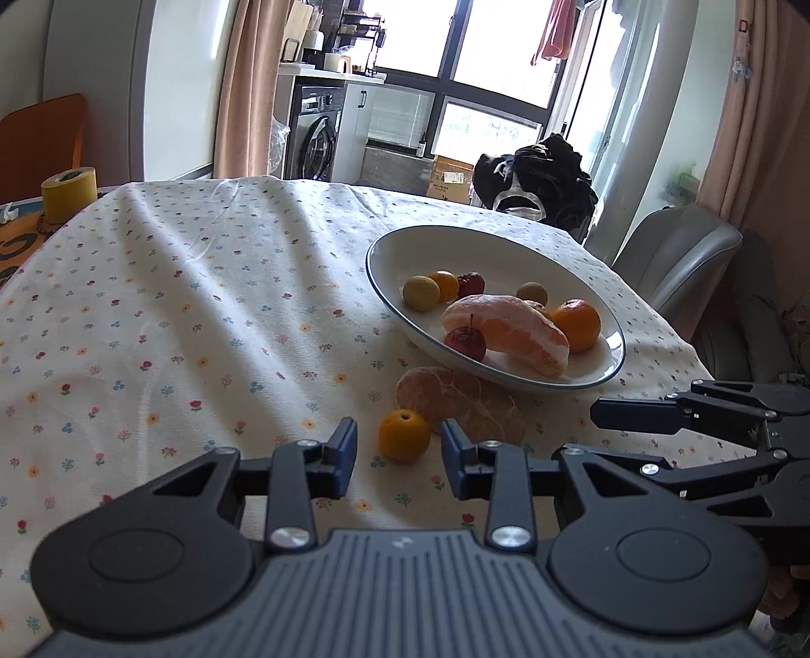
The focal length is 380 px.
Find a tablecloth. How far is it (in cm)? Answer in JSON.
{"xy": [151, 283], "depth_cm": 24.4}
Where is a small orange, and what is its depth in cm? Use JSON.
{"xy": [403, 435], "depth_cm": 17.6}
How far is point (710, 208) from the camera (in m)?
0.886
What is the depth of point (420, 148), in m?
2.592
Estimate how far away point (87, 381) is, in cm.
16.4
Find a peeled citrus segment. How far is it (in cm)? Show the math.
Location: (458, 402)
Edge pixels: (395, 390), (524, 419)
Span in the image = sqrt((524 - 395)**2 + (419 - 390)**2) = 132 px
Actual span ~ 7.5 cm
Depth = focal length * actual span / span in the image = 380 * 7.5 / 132 = 21.6 cm
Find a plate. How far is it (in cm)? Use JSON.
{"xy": [390, 237], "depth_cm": 30.0}
